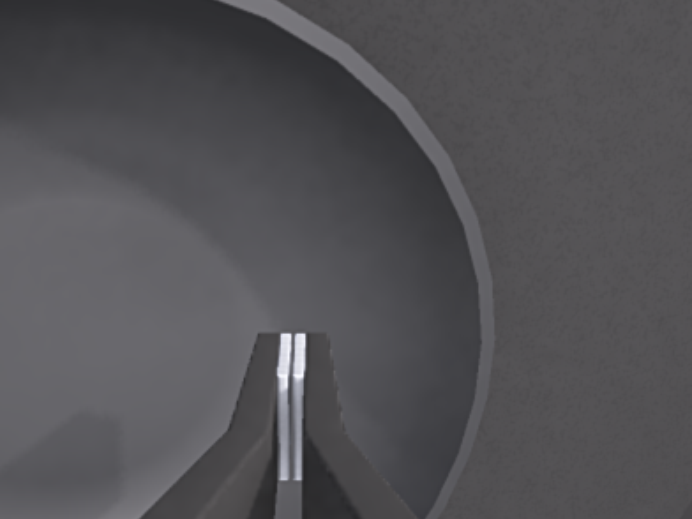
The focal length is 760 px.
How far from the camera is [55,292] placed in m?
0.149

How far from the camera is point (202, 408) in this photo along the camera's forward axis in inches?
6.80

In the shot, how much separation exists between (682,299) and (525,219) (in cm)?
6.4

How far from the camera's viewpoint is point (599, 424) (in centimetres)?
23.0

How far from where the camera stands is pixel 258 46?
0.121 meters

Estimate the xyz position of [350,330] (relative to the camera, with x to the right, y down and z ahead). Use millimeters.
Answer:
(1, 16, 168)

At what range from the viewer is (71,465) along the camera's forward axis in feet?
0.546

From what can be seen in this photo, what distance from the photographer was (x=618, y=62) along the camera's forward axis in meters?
0.181

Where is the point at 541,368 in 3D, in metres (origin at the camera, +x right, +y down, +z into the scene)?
(0.053, 0.030, 0.212)

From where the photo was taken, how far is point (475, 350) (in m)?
0.155

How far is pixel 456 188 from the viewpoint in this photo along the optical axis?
13.6 cm

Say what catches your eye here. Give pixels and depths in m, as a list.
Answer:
- bowl (69, 286): 0.150 m
